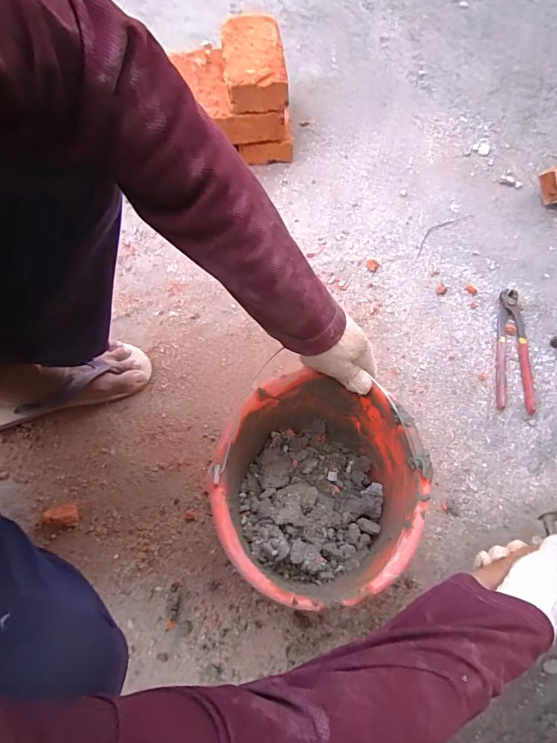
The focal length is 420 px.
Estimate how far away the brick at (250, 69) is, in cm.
74.9
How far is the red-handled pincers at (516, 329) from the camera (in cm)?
67.9
